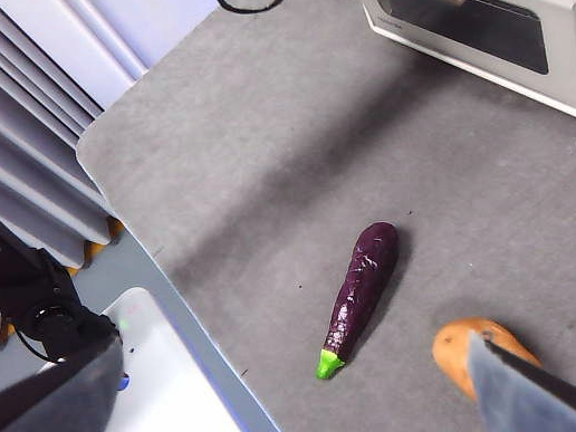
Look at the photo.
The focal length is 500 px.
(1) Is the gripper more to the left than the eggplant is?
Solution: yes
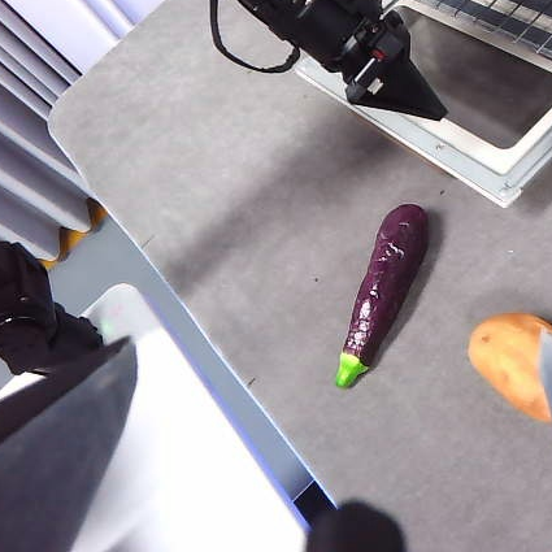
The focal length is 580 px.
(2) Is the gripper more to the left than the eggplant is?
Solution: yes
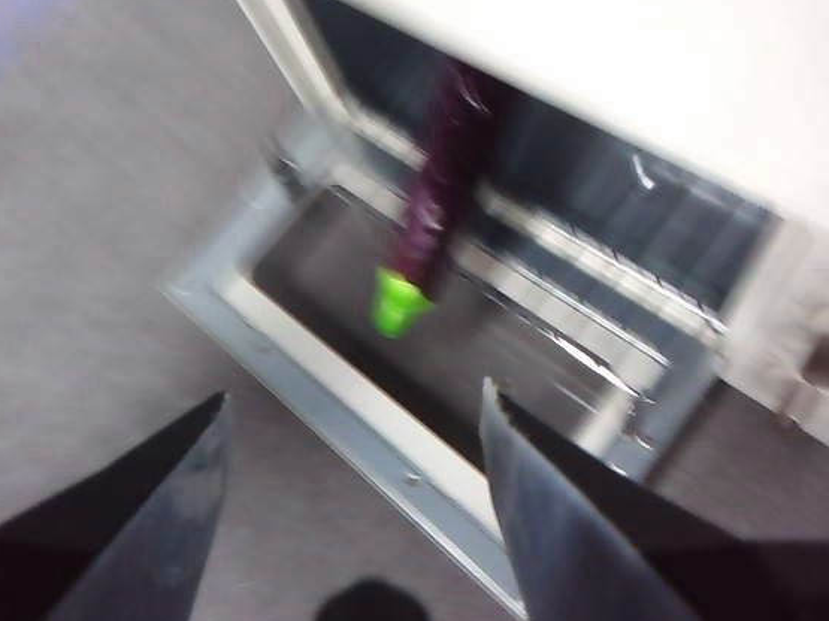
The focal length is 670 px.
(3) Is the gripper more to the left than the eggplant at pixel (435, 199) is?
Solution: yes
